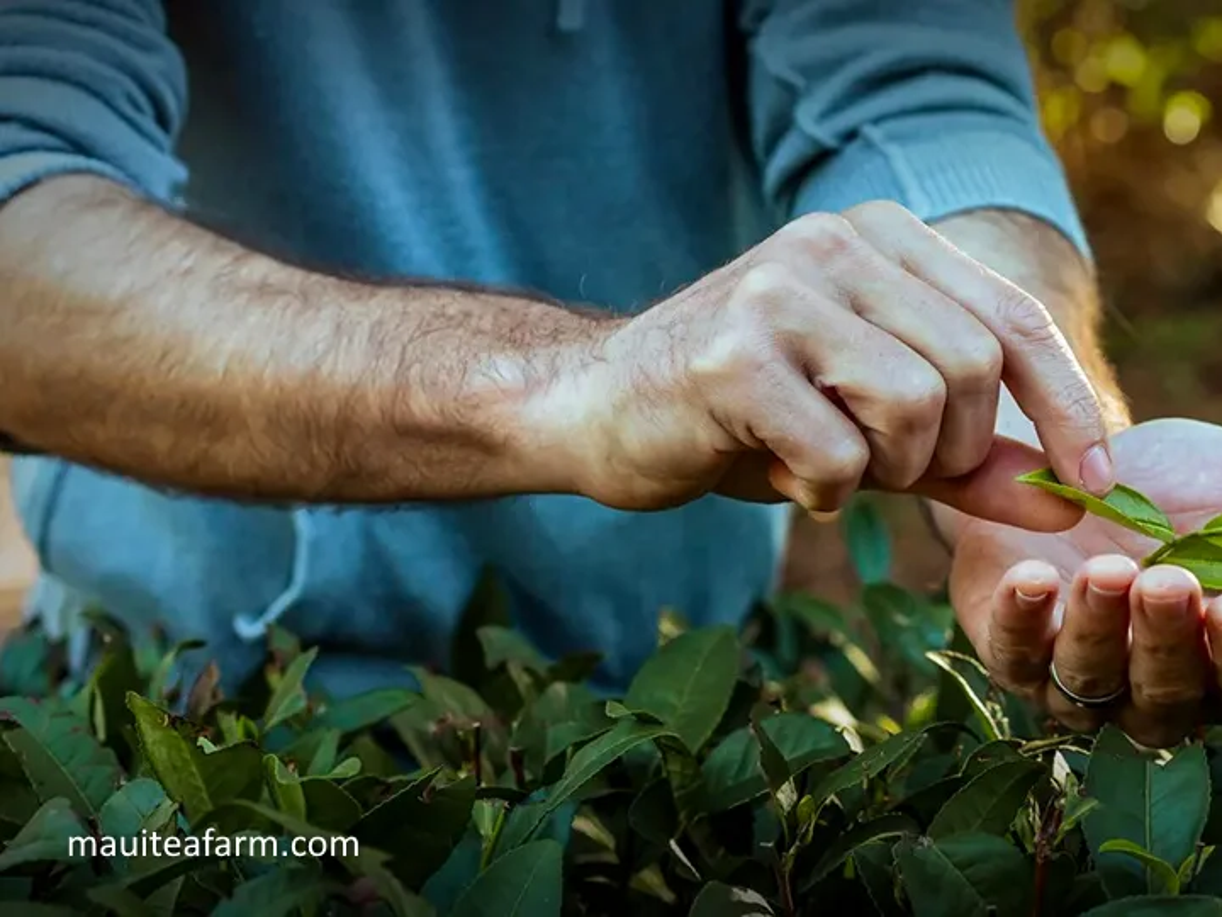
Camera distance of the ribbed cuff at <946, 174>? That's 33.0 inches.
